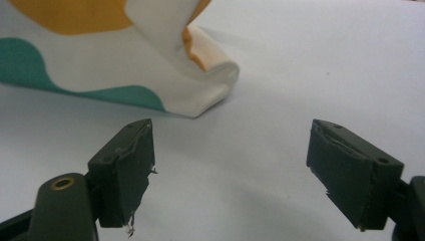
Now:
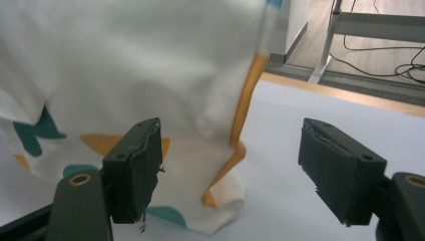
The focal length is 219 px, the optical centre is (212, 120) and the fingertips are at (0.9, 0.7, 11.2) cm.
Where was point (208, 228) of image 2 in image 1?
[194, 107]
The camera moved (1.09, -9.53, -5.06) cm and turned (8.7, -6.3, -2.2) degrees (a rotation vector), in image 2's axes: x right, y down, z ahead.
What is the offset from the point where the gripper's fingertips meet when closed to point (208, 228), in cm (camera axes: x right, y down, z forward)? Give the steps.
Same point in image 1: (194, 107)
Lens distortion: small
Without the rotation = (194, 107) rotated by (-8.7, 6.3, 2.2) degrees = (218, 140)
Shift in y = 140 - 228 = -88 px
Pixels from centre = 140 - 120 = 20 px
Depth = (focal length * move down - pixels from centre * move ahead) / shift = (219 * (-9.53) - 20 * (-5.06)) / (-88) = (-2087.07 - (-101.2)) / (-88) = -1985.87 / (-88) = 22.6 cm
Right of the camera = (x - centre x) * depth / focal length = (208 - 212) * 22.6 / 219 = -0.4 cm
Down from the camera = (y - centre y) * depth / focal length = (228 - 120) * 22.6 / 219 = 11.1 cm
From the fingertips = (right, down, depth) - fingertips = (-0.4, 11.1, 22.6) - (0.9, 0.7, 11.2) = (-1.3, 10.4, 11.4) cm
Would closing now pinch that exact spot? no
